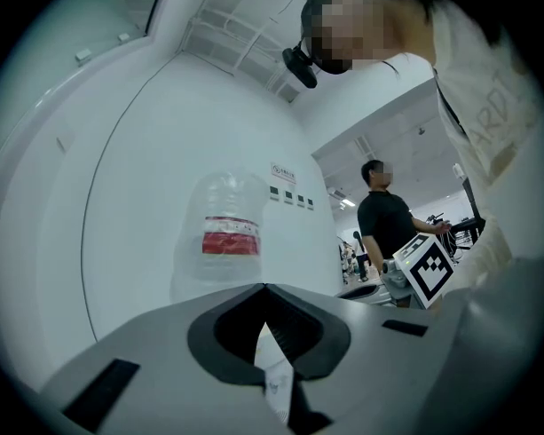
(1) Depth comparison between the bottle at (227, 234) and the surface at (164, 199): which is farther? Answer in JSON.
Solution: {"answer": "surface at (164, 199)"}
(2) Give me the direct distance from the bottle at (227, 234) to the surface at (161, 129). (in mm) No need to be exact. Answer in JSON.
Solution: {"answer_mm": 708}
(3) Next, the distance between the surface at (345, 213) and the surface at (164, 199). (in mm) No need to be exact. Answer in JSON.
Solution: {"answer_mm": 6410}
